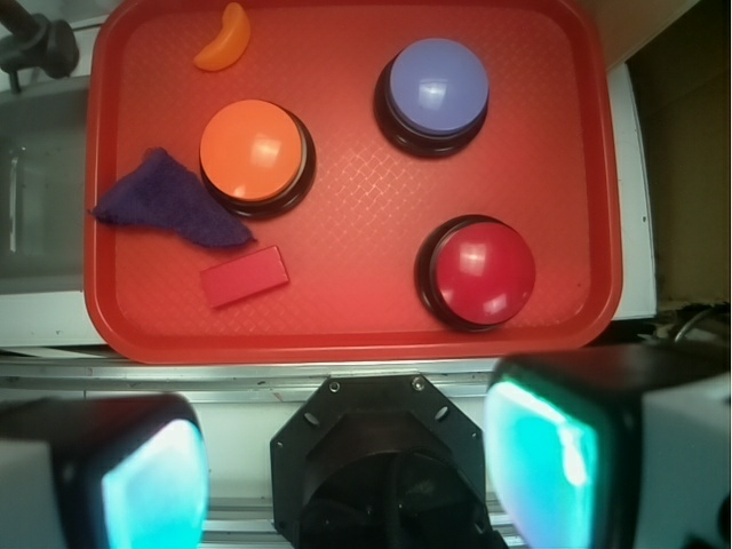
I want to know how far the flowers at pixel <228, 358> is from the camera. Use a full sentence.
This photo doesn't show any flowers.
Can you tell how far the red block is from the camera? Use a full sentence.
The distance between the lens and the red block is 11.1 inches.
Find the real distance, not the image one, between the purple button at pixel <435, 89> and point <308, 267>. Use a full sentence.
Between the purple button at pixel <435, 89> and point <308, 267>, the distance is 6.2 inches.
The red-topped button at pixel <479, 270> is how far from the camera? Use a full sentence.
In camera coordinates, the red-topped button at pixel <479, 270> has a depth of 10.1 inches.
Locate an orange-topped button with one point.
<254, 154>
